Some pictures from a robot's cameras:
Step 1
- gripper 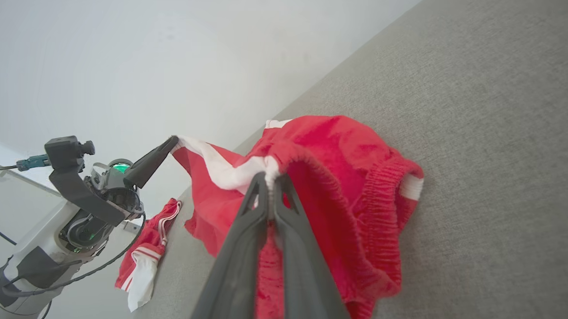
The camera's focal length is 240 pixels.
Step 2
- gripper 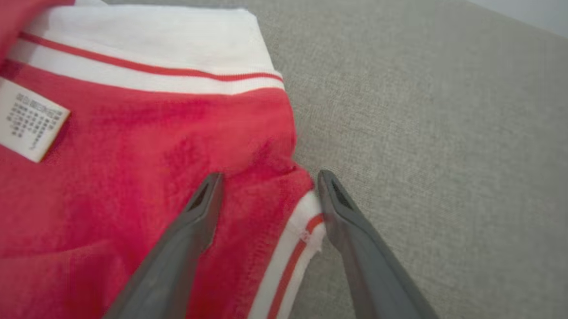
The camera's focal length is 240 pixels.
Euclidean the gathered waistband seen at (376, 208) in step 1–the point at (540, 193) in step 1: 7.9 cm
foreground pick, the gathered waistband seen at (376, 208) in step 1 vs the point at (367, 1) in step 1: the gathered waistband seen at (376, 208) in step 1
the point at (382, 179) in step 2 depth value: 10.9 cm
